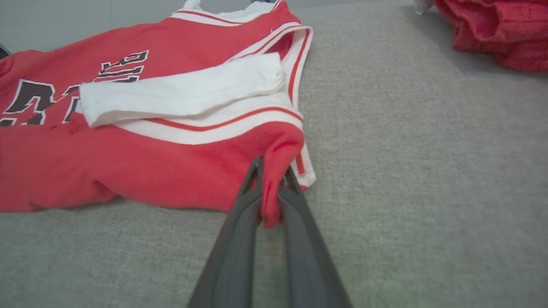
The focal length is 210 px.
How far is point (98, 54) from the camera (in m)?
0.22
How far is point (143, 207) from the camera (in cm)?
11.5
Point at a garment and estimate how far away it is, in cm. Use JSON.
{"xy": [71, 164], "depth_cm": 11.6}
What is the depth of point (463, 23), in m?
0.14
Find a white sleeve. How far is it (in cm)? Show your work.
Pixel: (183, 94)
Endpoints: (81, 108), (284, 75)
Size in pixels = √((284 − 81)² + (108 − 75)²) = 206 px
Physical size ≈ 12.9 cm
Distance from the camera = focal length × physical size / size in pixels = 210 × 12.9 / 206 = 13.2 cm
